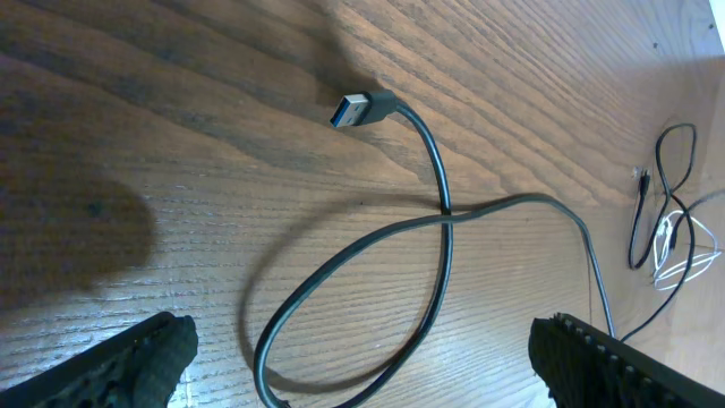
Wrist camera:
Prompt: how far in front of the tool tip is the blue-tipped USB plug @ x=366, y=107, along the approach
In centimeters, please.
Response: 7.3cm

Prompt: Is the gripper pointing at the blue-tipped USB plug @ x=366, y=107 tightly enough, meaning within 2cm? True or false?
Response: false

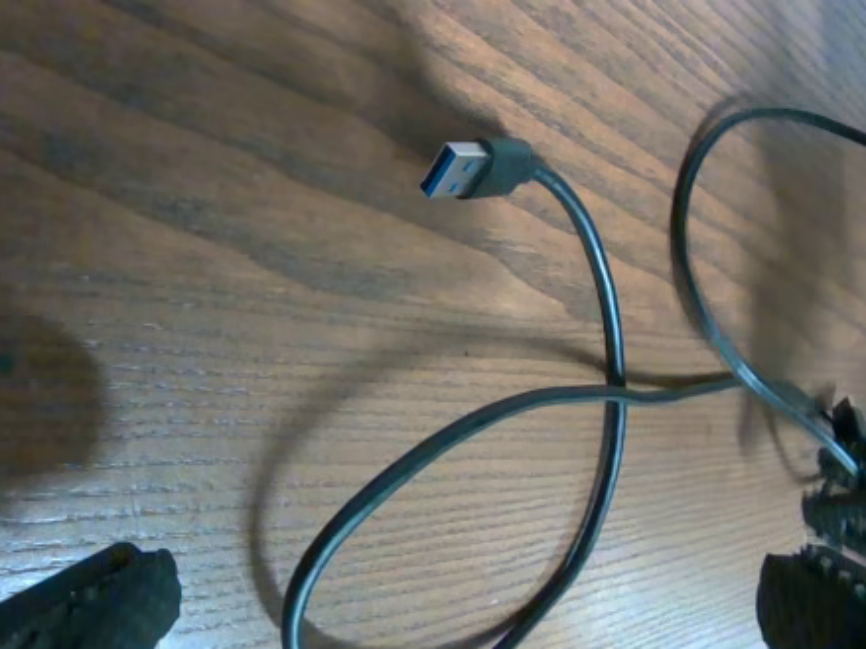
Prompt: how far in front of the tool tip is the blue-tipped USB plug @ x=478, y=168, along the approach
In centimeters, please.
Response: 7.9cm

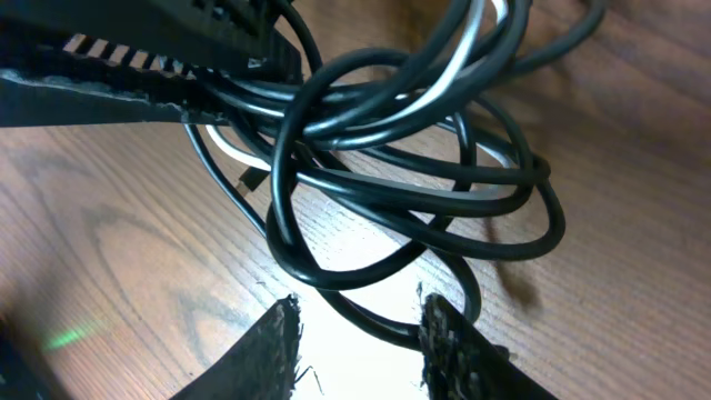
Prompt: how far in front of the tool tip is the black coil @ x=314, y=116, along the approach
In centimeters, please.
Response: 2.1cm

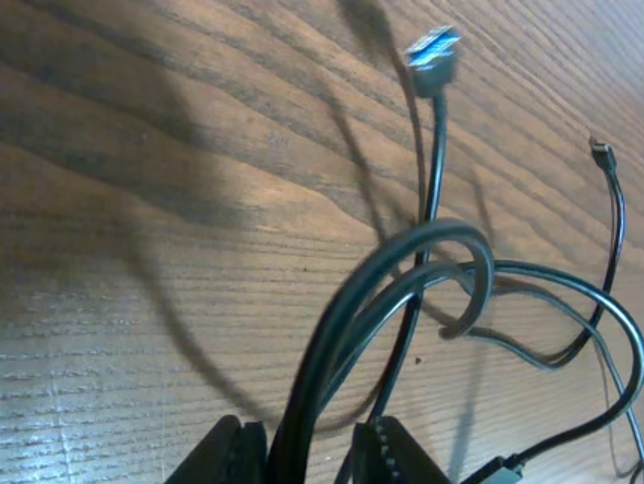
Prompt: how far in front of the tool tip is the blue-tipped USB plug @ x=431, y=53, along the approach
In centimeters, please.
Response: 14.0cm

